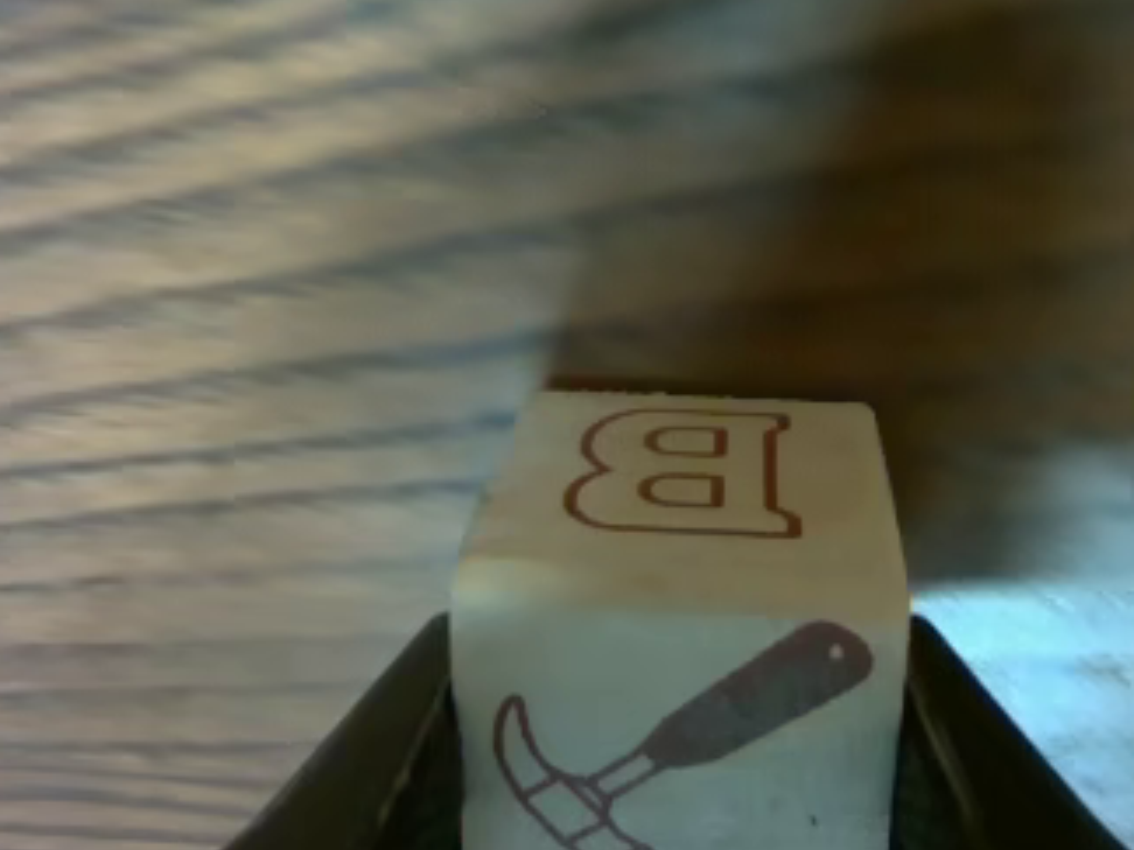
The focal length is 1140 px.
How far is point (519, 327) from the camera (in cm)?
10.5
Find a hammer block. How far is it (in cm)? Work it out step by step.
Position in the image: (677, 603)
Edge pixels: (453, 645), (904, 645)
Size in the image = 904 - 453 = 451 px
True size: about 2.9 cm
Depth = focal length * true size / size in the image = 1140 * 2.9 / 451 = 7.3 cm
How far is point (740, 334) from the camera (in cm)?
10.1
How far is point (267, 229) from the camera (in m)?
0.106
